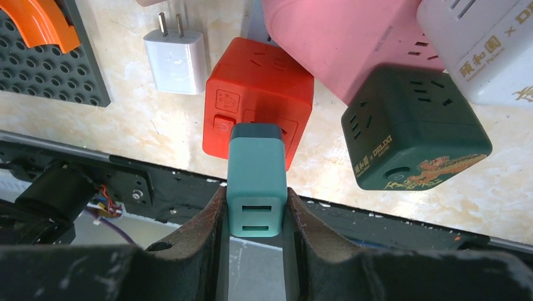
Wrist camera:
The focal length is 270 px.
Suppose the camera were aimed squarely at the dark green cube at (x=417, y=138). Which way, left or right, should it pan to center the red cube socket?
Answer:
Left
Moving a pointer rightward across the image, is the dark green cube at (x=417, y=138) reached after the teal USB charger plug?
Answer:
Yes
Treating the image as a 2D array with row 0 at the bottom, is the red cube socket in a higher-numbered row than the dark green cube at (x=417, y=138)?
Answer:
Yes
Cropping in from just one edge, from which edge, bottom or top, would the teal USB charger plug survive longer than the dark green cube at (x=417, y=138)?
Answer:
Top
